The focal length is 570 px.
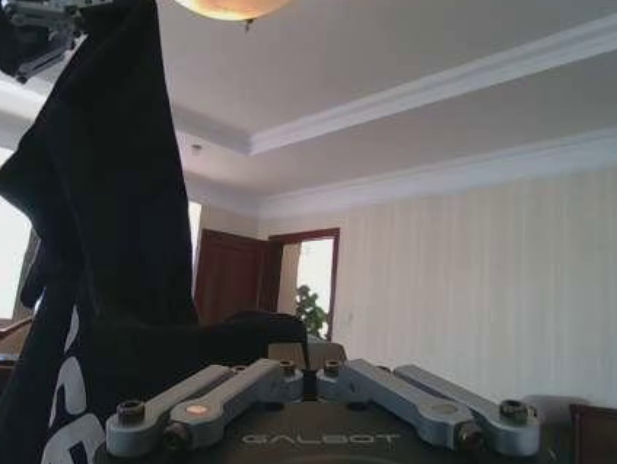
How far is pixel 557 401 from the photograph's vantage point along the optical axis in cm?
296.4

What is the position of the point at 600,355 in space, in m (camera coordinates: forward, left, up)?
(3.381, -1.669, -0.706)

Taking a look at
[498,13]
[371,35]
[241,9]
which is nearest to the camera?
[241,9]

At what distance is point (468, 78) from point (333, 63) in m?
0.75

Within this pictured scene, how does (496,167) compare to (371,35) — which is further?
(496,167)

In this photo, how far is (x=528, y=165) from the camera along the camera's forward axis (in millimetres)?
3914

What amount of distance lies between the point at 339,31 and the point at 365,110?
0.83 m

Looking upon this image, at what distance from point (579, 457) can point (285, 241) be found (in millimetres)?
3220

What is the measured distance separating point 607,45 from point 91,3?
2833 mm

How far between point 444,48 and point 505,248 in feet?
5.03

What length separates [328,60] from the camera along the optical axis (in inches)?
125.76

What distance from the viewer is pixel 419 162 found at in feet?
14.22

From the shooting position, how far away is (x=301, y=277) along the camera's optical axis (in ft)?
17.55

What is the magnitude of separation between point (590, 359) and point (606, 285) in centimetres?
44.3

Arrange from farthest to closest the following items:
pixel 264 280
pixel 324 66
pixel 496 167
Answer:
pixel 264 280, pixel 496 167, pixel 324 66

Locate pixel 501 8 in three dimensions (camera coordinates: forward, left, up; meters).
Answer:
(2.633, -0.876, 1.024)

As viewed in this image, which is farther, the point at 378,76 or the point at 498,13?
the point at 378,76

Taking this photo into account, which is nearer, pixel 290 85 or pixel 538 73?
pixel 538 73

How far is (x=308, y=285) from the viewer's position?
5.26m

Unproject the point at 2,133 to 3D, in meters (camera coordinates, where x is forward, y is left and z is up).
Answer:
(4.060, 2.261, 0.729)

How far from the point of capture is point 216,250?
206.61 inches

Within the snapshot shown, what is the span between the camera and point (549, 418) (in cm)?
289.8

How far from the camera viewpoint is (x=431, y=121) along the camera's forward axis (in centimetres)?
360.4
